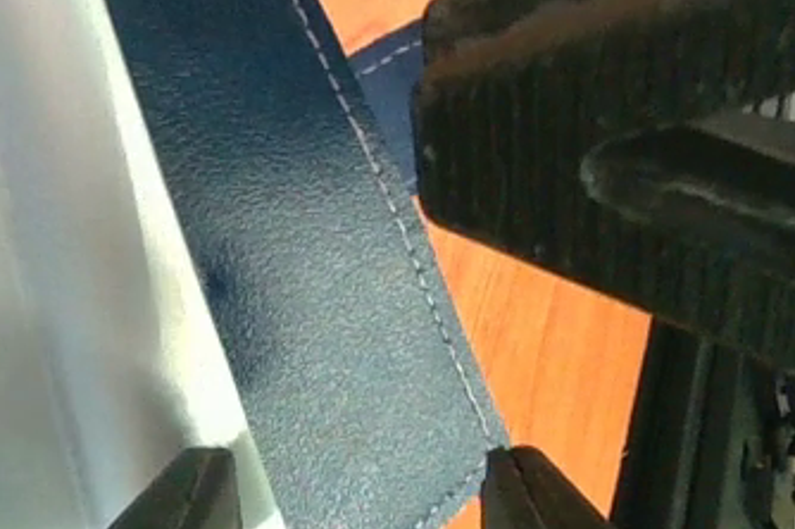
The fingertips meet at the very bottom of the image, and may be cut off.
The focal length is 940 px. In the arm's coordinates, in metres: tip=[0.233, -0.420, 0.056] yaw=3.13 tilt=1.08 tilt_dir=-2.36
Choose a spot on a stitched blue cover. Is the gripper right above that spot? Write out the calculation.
Stitched blue cover: at (370, 413)
Spot straight below the gripper: (252, 497)
Error right in the image ≈ 0.017 m
Error up in the image ≈ 0.008 m
Image right, in the arm's axes = (cos(yaw), sin(yaw)) = (cos(3.13), sin(3.13)) = (-1.000, 0.012)
Image up, in the arm's axes = (-sin(yaw), cos(yaw)) = (-0.012, -1.000)
Move = error right × image right + error up × image up = 0.017 × (-1.000, 0.012) + 0.008 × (-0.012, -1.000) = (-0.017, -0.008) m
Goal = tip + move = (0.233, -0.420) + (-0.017, -0.008) = (0.216, -0.428) m
Distance to move = √((-0.017)² + (-0.008)²) = 0.019 m
Lined up (within 0.02 m)? 0.019 < 0.02, so yes
